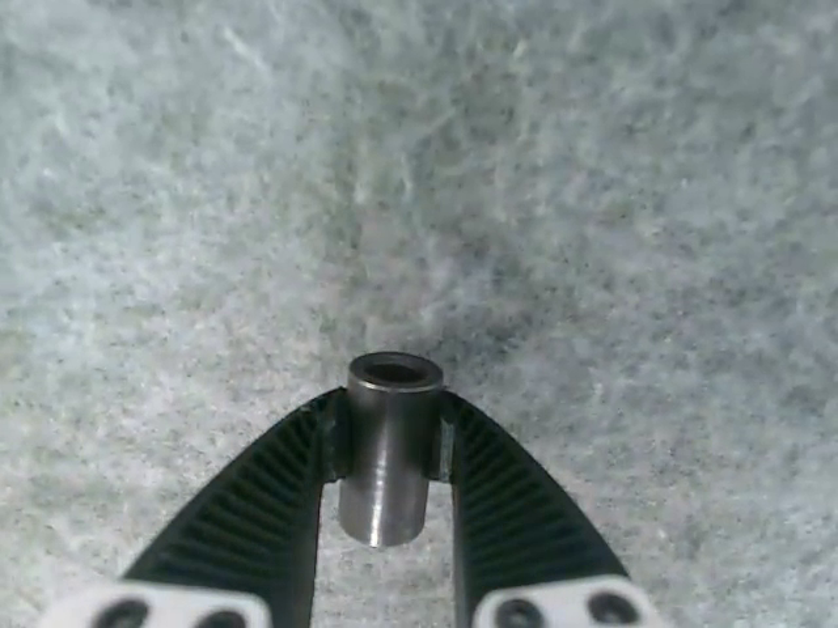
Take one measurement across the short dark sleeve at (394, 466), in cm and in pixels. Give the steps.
Actual span ≈ 4.0 cm
Edges: (387, 546), (406, 353)
Span in pixels = √((406 − 387)² + (546 − 353)²) = 194 px
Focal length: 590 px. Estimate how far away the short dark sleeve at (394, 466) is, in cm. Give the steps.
Depth = focal length × actual span ÷ span in pixels = 590 × 4.0 ÷ 194 = 12.2 cm
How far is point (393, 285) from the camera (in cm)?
12.7
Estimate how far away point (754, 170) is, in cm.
11.5
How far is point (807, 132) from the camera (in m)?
0.112
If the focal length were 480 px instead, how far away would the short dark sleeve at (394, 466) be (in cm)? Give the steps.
Depth = focal length × actual span ÷ span in pixels = 480 × 4.0 ÷ 194 = 9.9 cm
